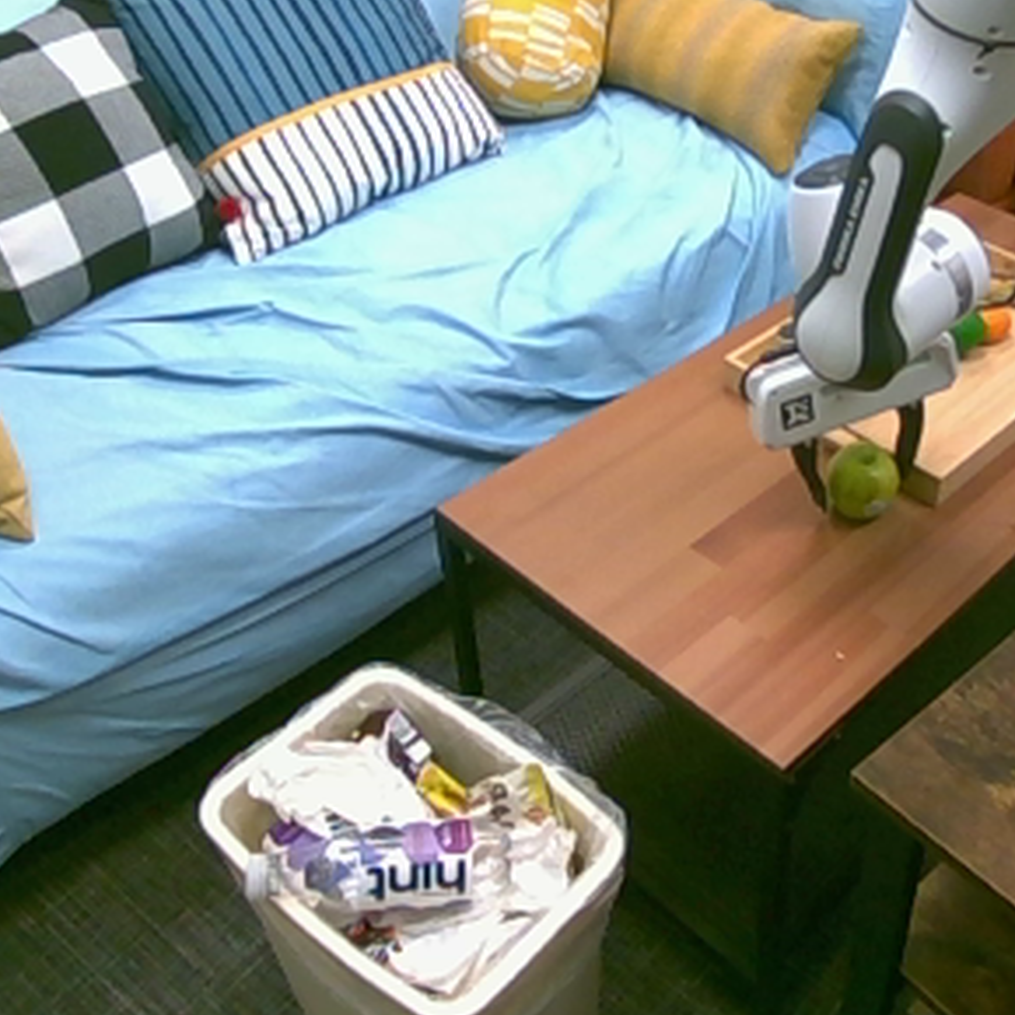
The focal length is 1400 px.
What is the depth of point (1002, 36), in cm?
92.7
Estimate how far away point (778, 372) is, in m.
1.23
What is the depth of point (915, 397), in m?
1.29
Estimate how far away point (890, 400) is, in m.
1.28
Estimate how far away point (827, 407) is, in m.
1.26
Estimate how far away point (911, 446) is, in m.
1.32
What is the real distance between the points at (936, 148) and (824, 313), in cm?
16.8
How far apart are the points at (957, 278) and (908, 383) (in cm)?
19.7
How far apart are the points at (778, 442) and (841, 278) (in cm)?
25.4
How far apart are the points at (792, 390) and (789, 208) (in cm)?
17.1
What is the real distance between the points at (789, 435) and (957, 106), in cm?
40.1
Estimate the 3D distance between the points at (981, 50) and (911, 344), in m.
0.24
